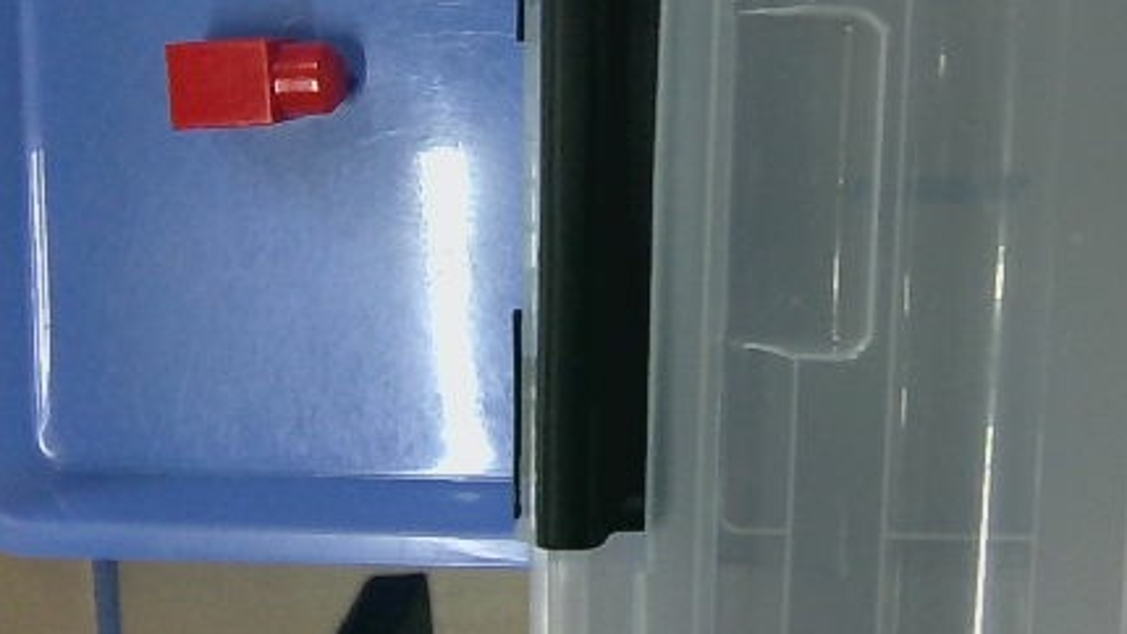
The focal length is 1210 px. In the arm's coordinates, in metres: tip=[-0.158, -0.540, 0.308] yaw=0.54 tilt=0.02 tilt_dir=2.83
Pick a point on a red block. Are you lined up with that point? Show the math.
Red block: pixel (255, 82)
Spot straight below the gripper: (762, 226)
Error right in the image ~ -0.181 m
Error up in the image ~ 0.058 m
Image right, in the arm's axes = (cos(yaw), sin(yaw)) = (cos(0.54), sin(0.54)) = (0.858, 0.514)
Image up, in the arm's axes = (-sin(yaw), cos(yaw)) = (-0.514, 0.858)
Move = error right * image right + error up * image up = -0.181 * (0.858, 0.514) + 0.058 * (-0.514, 0.858) = (-0.185, -0.043) m
Goal = tip + move = (-0.158, -0.540) + (-0.185, -0.043) = (-0.343, -0.583) m
Distance to move = sqrt((-0.185)**2 + (-0.043)**2) = 0.190 m
Lined up (within 0.02 m)? 0.190 >= 0.02, so no
